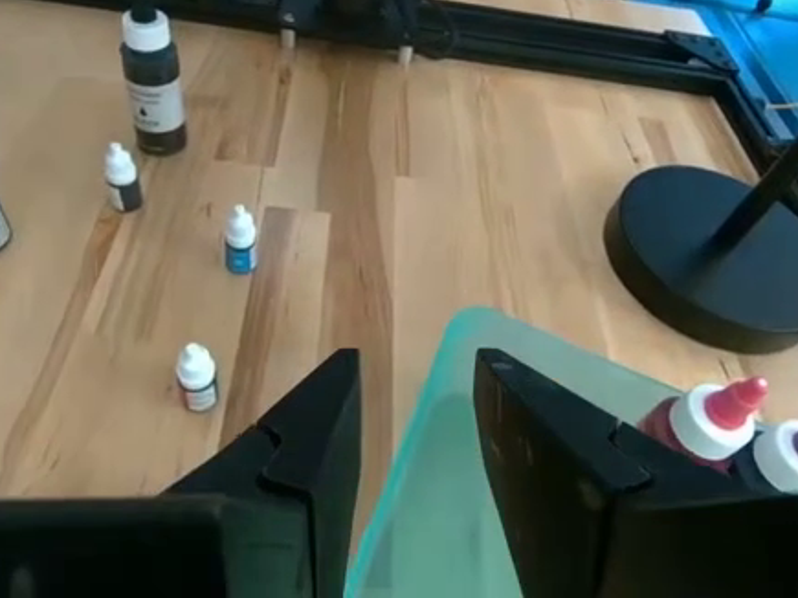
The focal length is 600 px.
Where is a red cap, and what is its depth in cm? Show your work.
Location: (731, 404)
Endpoints: (710, 417), (766, 390)
Size in pixels = sqrt((766 - 710)^2 + (417 - 390)^2) = 62 px
Physical size ≈ 2.2 cm
Distance = focal length * physical size / size in pixels = 600 * 2.2 / 62 = 21.3 cm
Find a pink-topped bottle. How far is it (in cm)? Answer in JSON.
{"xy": [698, 422], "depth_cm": 22.9}
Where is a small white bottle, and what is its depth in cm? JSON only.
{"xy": [197, 365], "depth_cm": 28.2}
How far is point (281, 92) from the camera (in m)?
0.49
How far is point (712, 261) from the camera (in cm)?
39.4
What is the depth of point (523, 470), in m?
0.08
